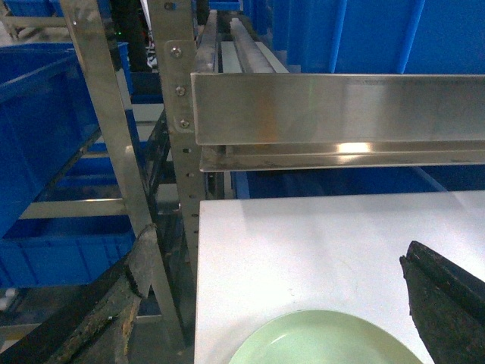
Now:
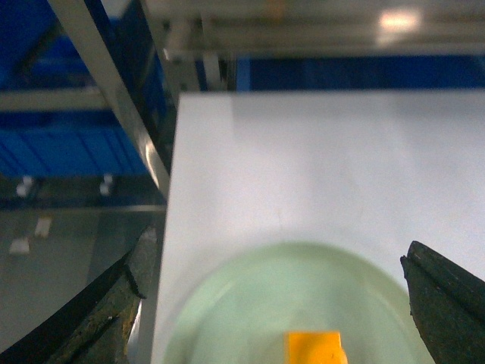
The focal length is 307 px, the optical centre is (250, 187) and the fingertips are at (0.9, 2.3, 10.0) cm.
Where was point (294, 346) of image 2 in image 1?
out of view
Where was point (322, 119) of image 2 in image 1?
[314, 216]
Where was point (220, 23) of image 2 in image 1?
[238, 149]
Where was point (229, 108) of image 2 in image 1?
[241, 210]
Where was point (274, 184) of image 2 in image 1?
[284, 267]
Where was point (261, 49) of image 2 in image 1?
[269, 167]
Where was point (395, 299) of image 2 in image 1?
[398, 356]
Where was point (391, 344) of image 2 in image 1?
out of view
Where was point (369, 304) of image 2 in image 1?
[378, 363]
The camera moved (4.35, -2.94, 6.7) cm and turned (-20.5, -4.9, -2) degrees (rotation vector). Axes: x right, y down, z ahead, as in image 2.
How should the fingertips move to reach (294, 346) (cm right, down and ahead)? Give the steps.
Same point in image 1: out of view, so can't triangulate
Depth ≈ 17.7 cm
Right of the camera = (x − centre x) × depth ÷ focal length = (294 − 250) × 17.7 ÷ 307 = 2.5 cm
Down from the camera = (y − centre y) × depth ÷ focal length = (346 − 187) × 17.7 ÷ 307 = 9.2 cm
From the fingertips = (right, down, depth) − fingertips = (2.5, 9.2, 17.7) − (0.9, 2.3, 10.0) = (1.6, 6.9, 7.7) cm
Is that point where the fingertips would close? no
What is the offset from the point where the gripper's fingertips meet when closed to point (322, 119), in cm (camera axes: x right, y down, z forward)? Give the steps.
Same point in image 1: (314, 216)
Lens distortion: small
Without the rotation = (314, 216) rotated by (20.5, 4.9, 2) degrees = (345, 106)
Parallax in x = 345 − 322 = 23 px
Pixels from centre = 345 − 250 = 95 px
Depth = (focal length × move right − pixels from centre × move ahead) ÷ parallax = (307 × 4.35 − 95 × 6.7) ÷ 23 = (1335.45 − 636.5) ÷ 23 = 698.95 ÷ 23 = 30.4 cm
Right of the camera = (x − centre x) × depth ÷ focal length = (322 − 250) × 30.4 ÷ 307 = 7.1 cm
Down from the camera = (y − centre y) × depth ÷ focal length = (119 − 187) × 30.4 ÷ 307 = -6.7 cm
From the fingertips = (right, down, depth) − fingertips = (7.1, -6.7, 30.4) − (0.9, 2.3, 10.0) = (6.2, -9.0, 20.4) cm
Is that point where the fingertips would close? no
